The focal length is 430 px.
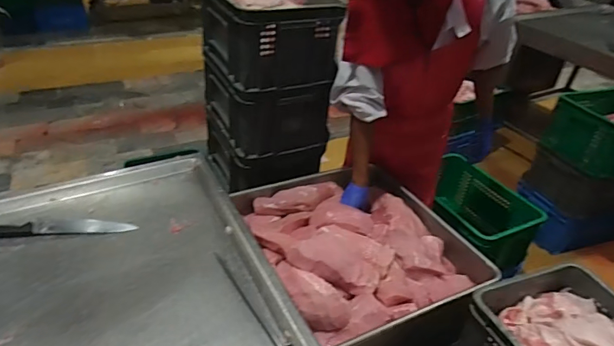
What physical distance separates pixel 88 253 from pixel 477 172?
5.332 feet

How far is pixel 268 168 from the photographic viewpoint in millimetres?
1630

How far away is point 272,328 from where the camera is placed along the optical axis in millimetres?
801

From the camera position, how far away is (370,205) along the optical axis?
4.889 feet

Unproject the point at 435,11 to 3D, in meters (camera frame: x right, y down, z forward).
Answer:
(0.325, -0.413, 1.134)

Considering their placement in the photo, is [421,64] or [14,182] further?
[14,182]

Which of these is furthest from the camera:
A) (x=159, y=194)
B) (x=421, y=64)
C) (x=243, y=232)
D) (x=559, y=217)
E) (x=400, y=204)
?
(x=559, y=217)

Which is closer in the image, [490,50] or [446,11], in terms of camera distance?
[446,11]

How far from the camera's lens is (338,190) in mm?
1502

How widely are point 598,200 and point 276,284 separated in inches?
74.03

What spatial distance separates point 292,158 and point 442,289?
0.711m

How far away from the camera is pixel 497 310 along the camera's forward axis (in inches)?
44.31

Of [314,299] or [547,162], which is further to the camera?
[547,162]

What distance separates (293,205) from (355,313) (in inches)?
16.52

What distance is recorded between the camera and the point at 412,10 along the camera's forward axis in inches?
44.91

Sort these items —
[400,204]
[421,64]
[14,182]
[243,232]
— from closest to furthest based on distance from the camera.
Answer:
[243,232]
[421,64]
[400,204]
[14,182]

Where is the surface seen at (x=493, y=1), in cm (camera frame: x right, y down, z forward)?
(47.5, -43.8, 114.7)

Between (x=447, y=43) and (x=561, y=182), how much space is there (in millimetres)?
1364

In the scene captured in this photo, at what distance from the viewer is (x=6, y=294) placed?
831 mm

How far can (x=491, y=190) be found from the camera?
193.4 cm

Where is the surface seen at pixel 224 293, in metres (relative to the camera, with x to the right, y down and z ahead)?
(-0.171, 0.247, 0.869)

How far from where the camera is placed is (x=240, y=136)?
1455 millimetres

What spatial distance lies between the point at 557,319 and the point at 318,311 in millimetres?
569
